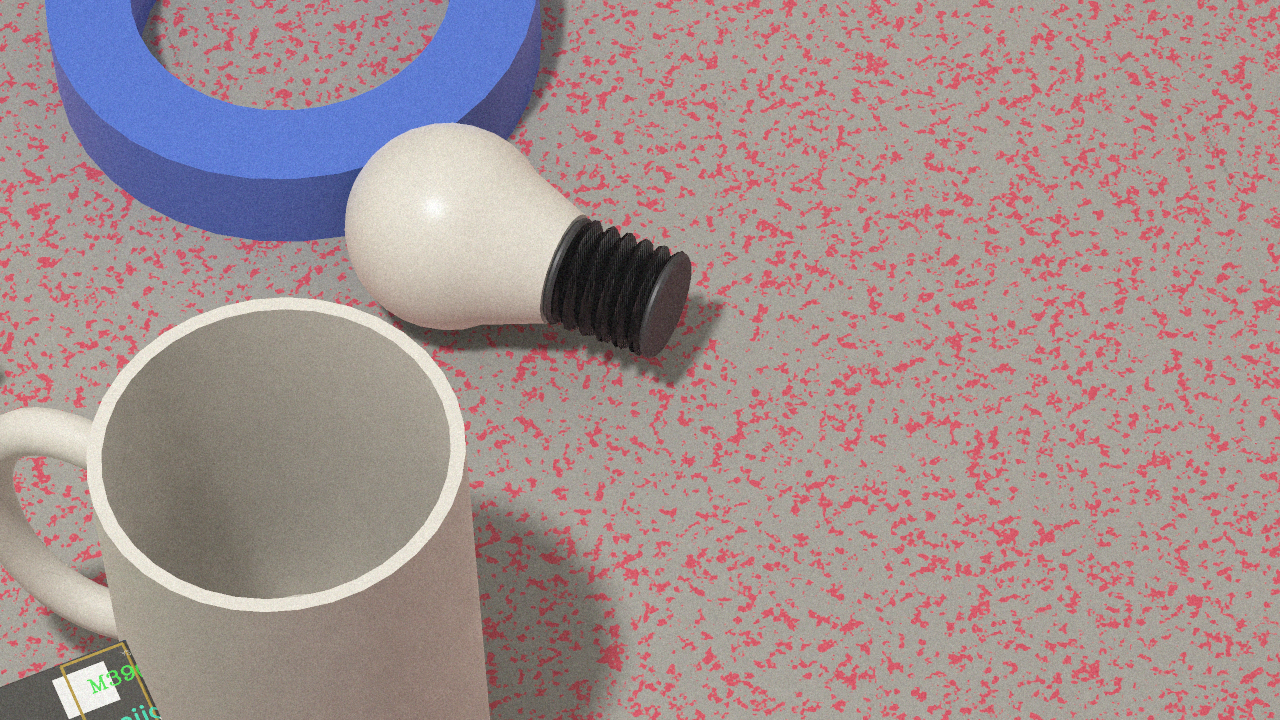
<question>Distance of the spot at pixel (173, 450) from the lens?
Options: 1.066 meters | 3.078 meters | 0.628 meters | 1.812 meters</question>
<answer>1.066 meters</answer>
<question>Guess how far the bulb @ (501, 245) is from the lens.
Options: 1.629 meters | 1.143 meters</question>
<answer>1.143 meters</answer>
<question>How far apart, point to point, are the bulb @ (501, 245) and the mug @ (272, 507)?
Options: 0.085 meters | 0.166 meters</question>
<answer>0.085 meters</answer>
